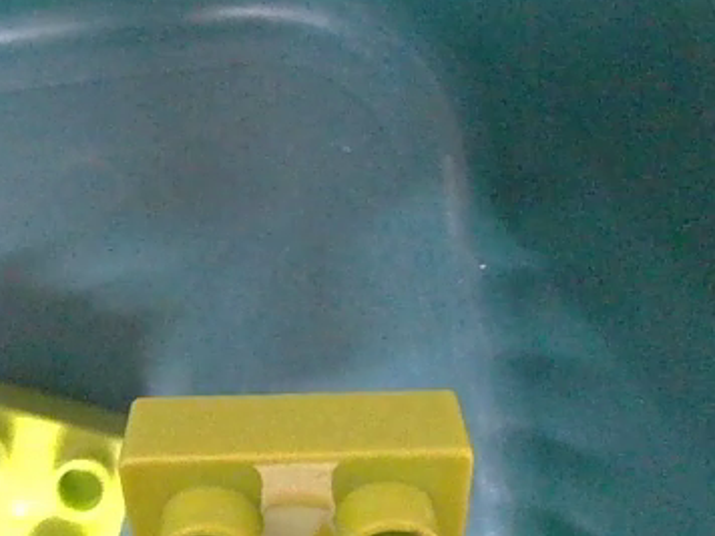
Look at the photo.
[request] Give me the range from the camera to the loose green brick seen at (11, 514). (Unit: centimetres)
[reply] 11.4 centimetres
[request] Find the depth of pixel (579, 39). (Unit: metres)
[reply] 0.113 metres
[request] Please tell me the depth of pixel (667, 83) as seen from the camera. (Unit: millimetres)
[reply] 103 millimetres
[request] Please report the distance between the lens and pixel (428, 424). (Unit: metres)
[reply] 0.075 metres
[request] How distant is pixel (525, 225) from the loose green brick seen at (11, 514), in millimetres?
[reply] 97 millimetres
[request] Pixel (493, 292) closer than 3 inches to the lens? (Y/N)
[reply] N
